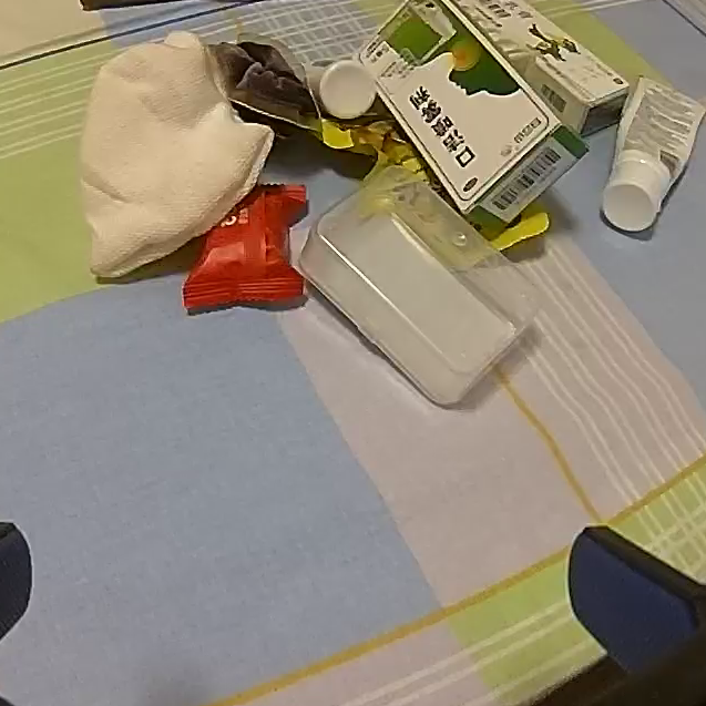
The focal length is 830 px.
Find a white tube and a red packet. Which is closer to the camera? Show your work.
White tube: pixel (651, 154), depth ≈ 37.8 cm
Red packet: pixel (245, 262), depth ≈ 32.5 cm
Comparison: 32.5 < 37.8
Closer to the camera: red packet
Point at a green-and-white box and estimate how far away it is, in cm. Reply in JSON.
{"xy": [473, 115], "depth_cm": 33.6}
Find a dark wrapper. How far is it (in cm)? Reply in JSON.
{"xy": [263, 82], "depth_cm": 34.5}
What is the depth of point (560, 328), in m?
0.344
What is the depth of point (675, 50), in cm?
47.8
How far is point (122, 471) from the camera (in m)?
0.293
